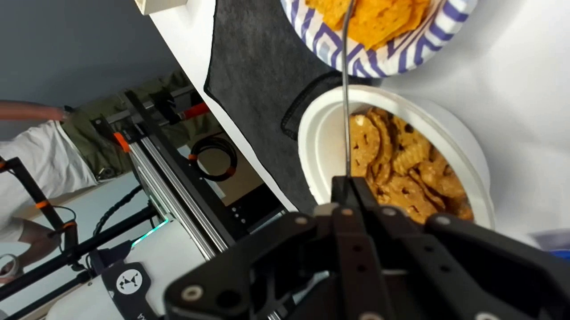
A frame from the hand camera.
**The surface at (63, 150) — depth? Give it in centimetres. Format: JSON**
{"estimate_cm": 172.0}

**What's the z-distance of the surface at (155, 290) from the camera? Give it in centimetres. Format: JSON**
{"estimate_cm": 52.6}

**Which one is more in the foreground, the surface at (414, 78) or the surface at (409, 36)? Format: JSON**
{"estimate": "surface at (409, 36)"}

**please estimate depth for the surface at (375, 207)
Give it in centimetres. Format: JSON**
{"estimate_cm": 13.3}

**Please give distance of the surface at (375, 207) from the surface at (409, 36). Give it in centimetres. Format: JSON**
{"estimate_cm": 11.3}

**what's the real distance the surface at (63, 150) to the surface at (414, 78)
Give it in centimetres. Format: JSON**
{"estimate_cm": 195.9}

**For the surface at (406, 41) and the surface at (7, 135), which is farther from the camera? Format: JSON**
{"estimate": "surface at (7, 135)"}

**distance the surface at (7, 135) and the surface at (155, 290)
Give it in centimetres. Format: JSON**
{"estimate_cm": 183.4}

